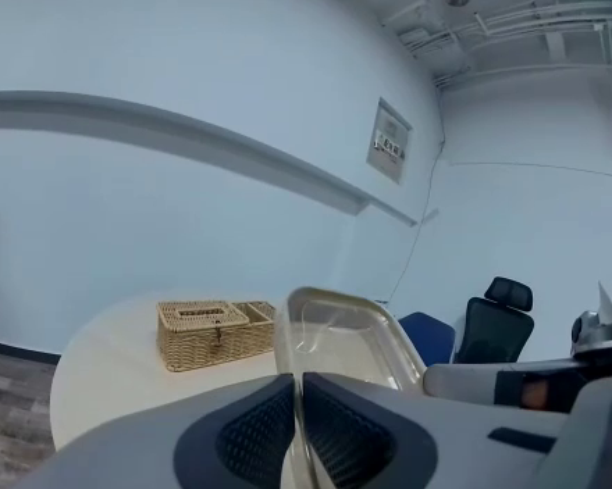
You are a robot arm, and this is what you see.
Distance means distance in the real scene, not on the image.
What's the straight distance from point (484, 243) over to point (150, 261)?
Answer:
Approximately 2.20 m.
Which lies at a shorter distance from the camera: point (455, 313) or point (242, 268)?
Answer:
It's point (242, 268).
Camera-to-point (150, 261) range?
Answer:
I'd say 0.92 m.
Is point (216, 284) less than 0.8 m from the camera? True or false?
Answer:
False
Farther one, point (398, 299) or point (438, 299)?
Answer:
The farther one is point (398, 299).
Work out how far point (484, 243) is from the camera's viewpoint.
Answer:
Estimated at 1.35 m.
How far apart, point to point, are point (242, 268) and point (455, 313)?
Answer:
Around 1.60 m, point to point.
